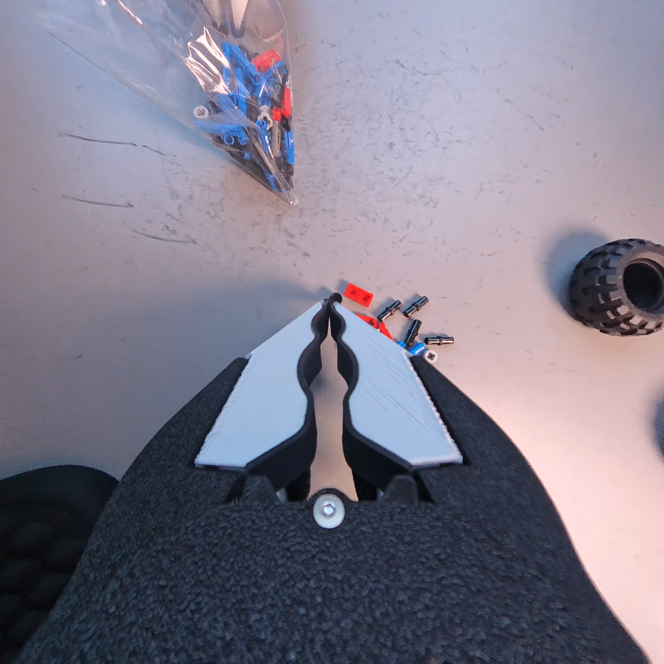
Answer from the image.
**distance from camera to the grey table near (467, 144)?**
7.0in, roughly.

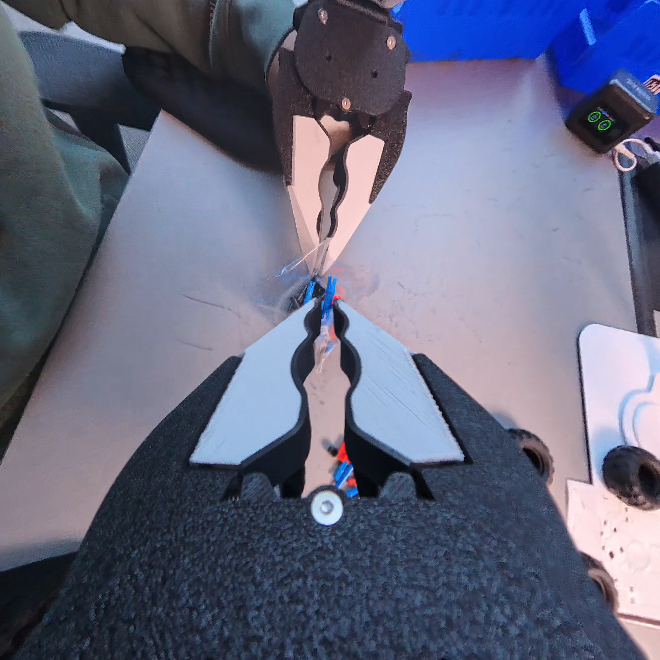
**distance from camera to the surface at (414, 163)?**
12.6in, roughly.

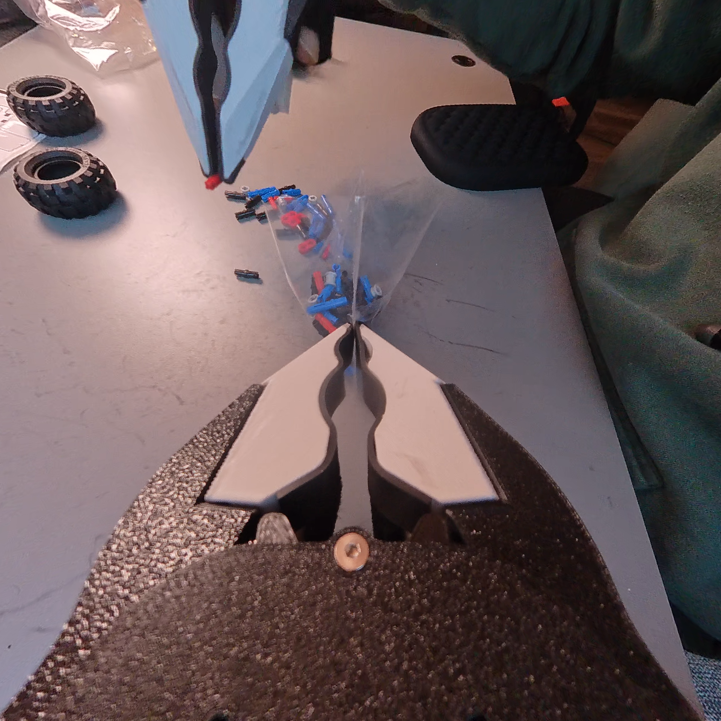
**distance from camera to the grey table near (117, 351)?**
7.1in, roughly.

